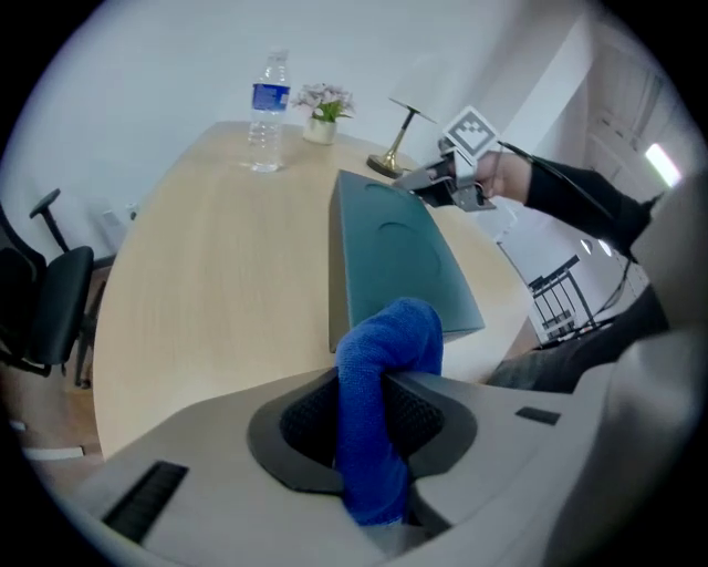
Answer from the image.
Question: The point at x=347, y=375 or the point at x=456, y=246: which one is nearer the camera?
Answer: point at x=347, y=375

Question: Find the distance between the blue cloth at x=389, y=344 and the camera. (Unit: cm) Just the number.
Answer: 9.5

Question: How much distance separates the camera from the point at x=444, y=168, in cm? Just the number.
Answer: 21.3

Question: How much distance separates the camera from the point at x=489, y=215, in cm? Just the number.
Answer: 122.4

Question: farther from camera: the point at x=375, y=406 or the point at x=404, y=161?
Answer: point at x=404, y=161

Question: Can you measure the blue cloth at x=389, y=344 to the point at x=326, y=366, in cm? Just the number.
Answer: 7.9

